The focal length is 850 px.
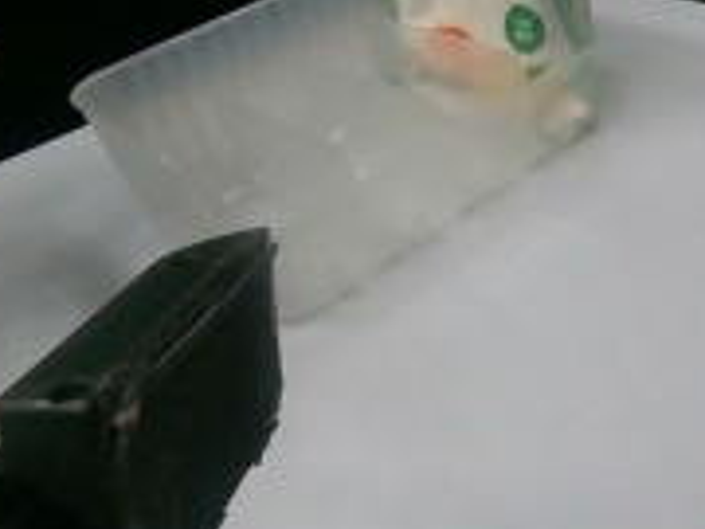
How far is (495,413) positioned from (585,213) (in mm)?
127

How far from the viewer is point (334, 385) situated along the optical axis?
0.347m

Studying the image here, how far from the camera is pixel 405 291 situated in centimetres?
38.3

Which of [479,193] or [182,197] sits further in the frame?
[479,193]

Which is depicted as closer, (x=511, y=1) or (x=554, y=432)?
(x=554, y=432)

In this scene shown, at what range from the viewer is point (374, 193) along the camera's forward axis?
0.369 meters

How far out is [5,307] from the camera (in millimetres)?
465

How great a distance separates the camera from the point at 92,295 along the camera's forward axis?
45.1 centimetres

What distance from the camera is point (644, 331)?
12.59 inches

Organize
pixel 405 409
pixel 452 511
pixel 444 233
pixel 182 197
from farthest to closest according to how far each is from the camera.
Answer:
pixel 444 233 → pixel 182 197 → pixel 405 409 → pixel 452 511

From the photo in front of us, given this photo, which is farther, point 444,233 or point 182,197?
point 444,233

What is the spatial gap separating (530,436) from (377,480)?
0.181ft

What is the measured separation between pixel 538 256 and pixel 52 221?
0.295 m

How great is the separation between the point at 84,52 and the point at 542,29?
1.008 metres

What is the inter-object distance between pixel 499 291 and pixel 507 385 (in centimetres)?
5.7

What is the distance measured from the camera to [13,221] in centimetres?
54.3

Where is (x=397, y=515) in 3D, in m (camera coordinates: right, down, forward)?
(0.016, 0.083, 0.287)

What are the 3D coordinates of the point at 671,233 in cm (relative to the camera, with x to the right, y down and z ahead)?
(14.2, -1.4, 36.1)

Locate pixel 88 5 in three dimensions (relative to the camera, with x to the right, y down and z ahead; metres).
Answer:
(-0.356, -0.360, 1.260)

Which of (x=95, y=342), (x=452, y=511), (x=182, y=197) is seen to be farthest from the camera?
(x=182, y=197)

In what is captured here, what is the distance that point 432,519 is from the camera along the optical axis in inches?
11.07

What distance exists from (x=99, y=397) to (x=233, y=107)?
1.255 feet

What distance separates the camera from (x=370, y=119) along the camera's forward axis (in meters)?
0.503
